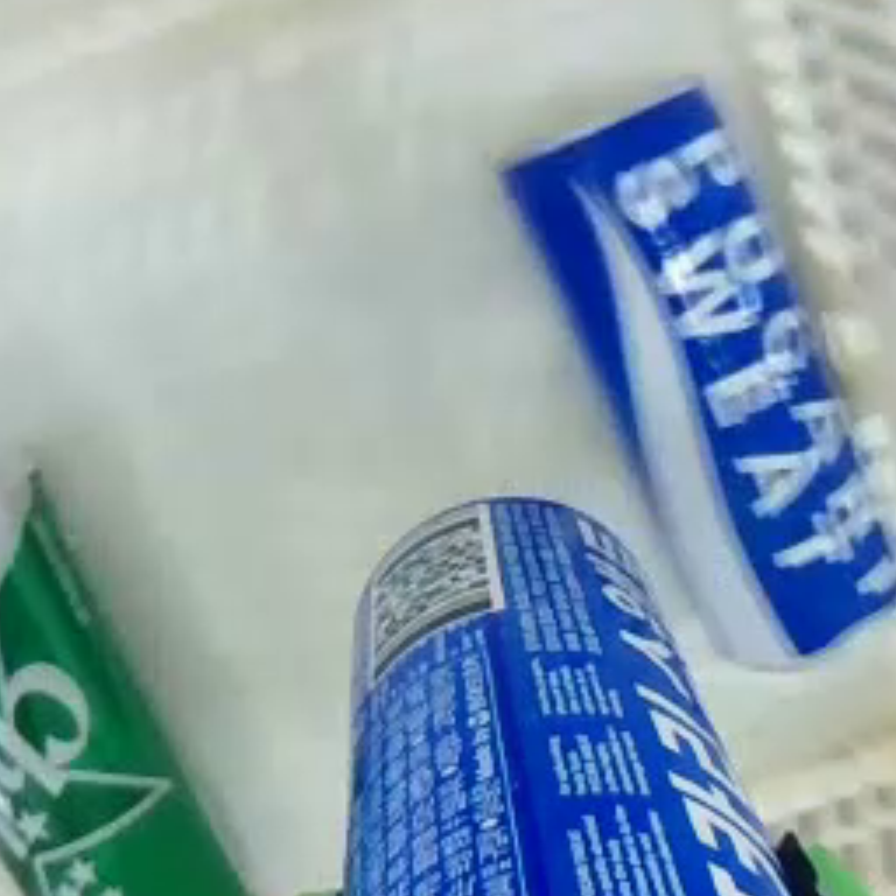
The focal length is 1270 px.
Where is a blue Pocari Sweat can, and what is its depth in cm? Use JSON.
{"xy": [642, 215], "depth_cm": 25.1}
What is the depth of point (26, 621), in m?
0.264
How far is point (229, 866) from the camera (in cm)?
30.8
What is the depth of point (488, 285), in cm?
30.1
